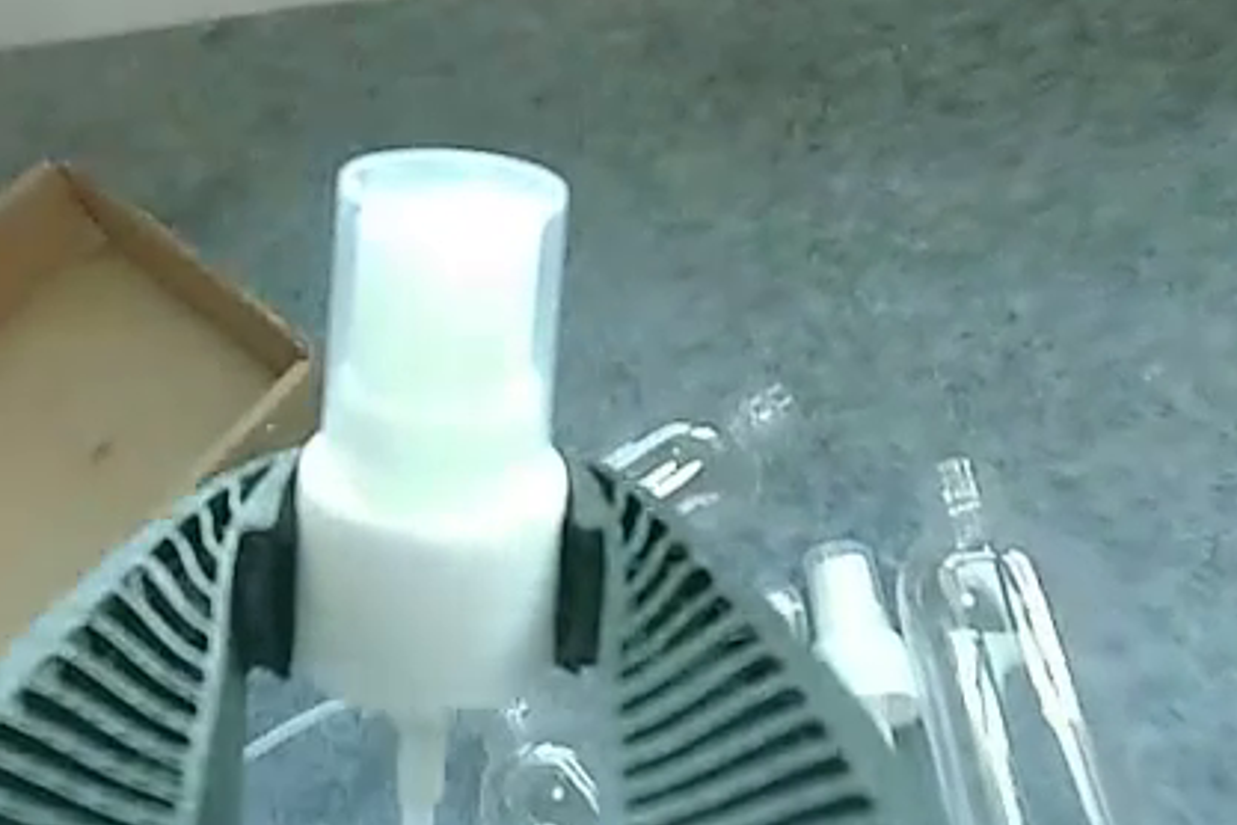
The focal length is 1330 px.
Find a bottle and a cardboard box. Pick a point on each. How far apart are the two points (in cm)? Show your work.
Bottle: pixel (1013, 755), depth ~ 31.2 cm
Cardboard box: pixel (51, 381), depth ~ 46.4 cm
Gap across the image ~ 28.2 cm
Depth gap = 46.4 - 31.2 = 15.2 cm
Total distance = sqrt(gap across the image**2 + depth gap**2) = sqrt(28.2**2 + 15.2**2) = 32.0 cm
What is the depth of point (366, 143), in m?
0.496
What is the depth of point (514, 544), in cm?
11.5
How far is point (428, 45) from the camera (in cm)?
51.9
